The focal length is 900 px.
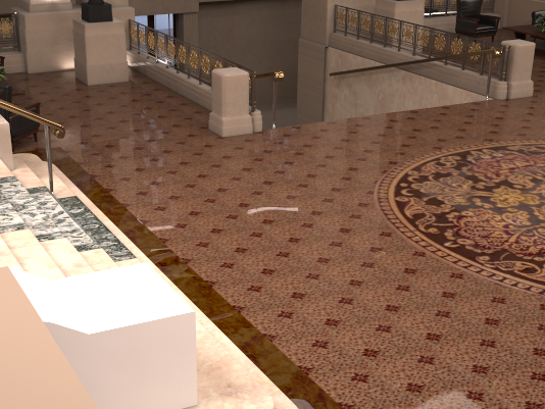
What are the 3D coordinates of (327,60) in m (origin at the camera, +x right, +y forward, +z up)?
(1.08, 18.23, 2.84)

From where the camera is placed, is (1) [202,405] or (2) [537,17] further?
(2) [537,17]

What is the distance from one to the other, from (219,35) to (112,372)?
20.6 meters

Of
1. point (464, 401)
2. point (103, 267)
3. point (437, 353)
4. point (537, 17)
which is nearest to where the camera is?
point (464, 401)

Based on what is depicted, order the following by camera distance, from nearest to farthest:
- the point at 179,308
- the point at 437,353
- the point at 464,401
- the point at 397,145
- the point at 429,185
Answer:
the point at 179,308 < the point at 464,401 < the point at 437,353 < the point at 429,185 < the point at 397,145

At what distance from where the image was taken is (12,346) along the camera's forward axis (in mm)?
4607

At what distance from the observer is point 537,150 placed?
37.9 ft

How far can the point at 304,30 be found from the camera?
740 inches

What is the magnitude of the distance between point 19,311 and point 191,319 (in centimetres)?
101

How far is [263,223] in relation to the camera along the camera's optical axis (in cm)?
899

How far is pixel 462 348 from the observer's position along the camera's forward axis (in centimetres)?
666

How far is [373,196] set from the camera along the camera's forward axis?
981cm

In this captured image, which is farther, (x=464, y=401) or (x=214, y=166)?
(x=214, y=166)

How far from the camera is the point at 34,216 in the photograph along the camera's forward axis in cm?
783

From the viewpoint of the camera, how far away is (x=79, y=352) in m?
5.07

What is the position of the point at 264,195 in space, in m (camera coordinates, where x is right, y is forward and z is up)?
(-0.09, 9.80, 0.09)

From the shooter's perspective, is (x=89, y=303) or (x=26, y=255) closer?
(x=89, y=303)

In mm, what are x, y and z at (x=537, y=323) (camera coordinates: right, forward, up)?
(2069, 7049, -937)

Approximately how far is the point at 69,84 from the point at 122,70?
89cm

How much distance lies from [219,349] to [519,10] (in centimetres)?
1552

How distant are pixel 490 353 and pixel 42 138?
7.22m

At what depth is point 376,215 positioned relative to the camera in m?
9.25

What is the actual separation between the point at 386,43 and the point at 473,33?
2653 mm
